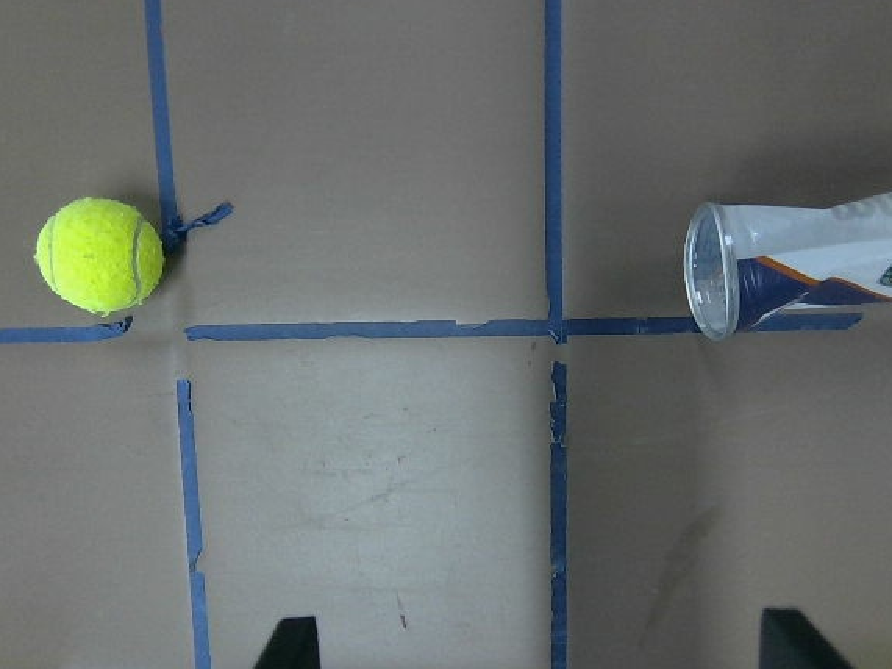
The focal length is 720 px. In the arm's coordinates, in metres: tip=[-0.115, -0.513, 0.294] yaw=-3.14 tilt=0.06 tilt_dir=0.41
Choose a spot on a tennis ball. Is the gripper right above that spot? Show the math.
Tennis ball: pixel (100, 257)
Where the gripper would land: (522, 402)
Offset right in the picture ≈ -0.234 m
Offset up in the picture ≈ 0.091 m
Picture right, in the arm's axes = (cos(yaw), sin(yaw)) = (cos(-3.14), sin(-3.14)) = (-1.000, -0.002)
Picture up, in the arm's axes = (-sin(yaw), cos(yaw)) = (0.002, -1.000)
Move = offset right × picture right + offset up × picture up = -0.234 × (-1.000, -0.002) + 0.091 × (0.002, -1.000) = (0.234, -0.091) m
New position = tip + move = (-0.115, -0.513) + (0.234, -0.091) = (0.119, -0.604) m
Length of the move = √(0.234² + (-0.091)²) = 0.251 m
Lined up (within 0.02 m)? 0.251 ≥ 0.02, so no
